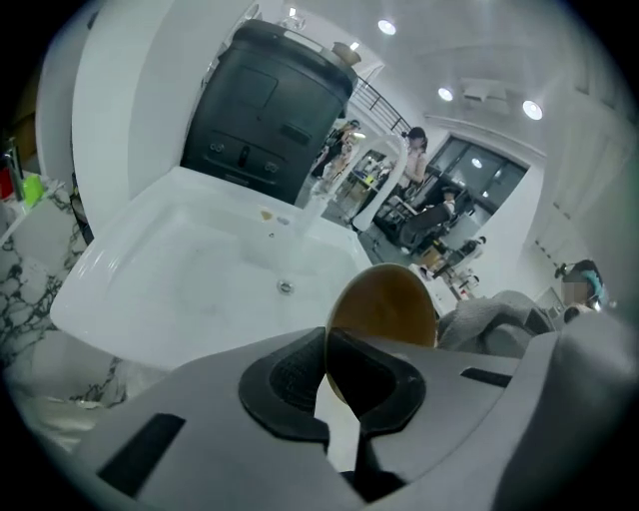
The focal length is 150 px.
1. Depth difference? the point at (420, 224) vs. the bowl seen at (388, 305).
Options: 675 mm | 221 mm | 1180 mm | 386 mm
1180 mm
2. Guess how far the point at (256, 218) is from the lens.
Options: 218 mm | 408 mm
408 mm
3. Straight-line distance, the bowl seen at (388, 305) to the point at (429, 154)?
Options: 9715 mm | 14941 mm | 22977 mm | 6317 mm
6317 mm
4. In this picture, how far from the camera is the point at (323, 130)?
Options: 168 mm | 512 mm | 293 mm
512 mm
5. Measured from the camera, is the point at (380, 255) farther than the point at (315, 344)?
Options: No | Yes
Yes
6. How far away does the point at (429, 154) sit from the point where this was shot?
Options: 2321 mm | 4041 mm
4041 mm
